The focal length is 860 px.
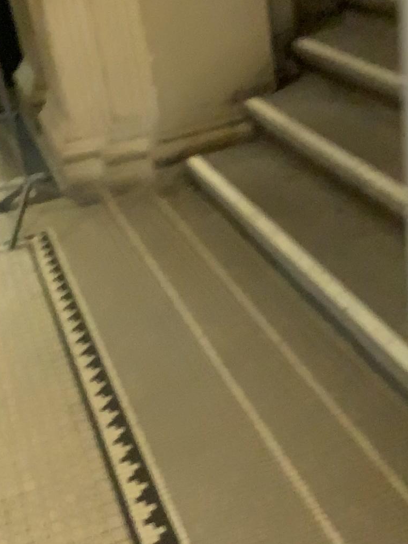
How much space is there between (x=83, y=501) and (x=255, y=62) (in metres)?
2.22

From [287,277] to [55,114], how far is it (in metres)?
1.57

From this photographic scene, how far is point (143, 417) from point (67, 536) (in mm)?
445

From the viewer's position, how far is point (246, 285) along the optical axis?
290 centimetres

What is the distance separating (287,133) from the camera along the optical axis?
3374mm

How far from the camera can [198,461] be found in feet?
7.06

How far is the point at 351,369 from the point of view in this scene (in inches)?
94.8

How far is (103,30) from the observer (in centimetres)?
361

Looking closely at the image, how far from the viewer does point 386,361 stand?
2.21 meters

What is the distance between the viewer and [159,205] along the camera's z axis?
3620 mm

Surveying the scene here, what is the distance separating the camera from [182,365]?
2533 mm

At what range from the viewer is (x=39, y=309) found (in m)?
2.97

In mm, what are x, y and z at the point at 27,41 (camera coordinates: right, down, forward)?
(-792, -1033, 3808)

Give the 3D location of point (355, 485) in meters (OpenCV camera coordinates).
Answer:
(0.35, 0.49, 1.99)

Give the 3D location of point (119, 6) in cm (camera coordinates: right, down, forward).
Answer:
(-35, -111, 355)
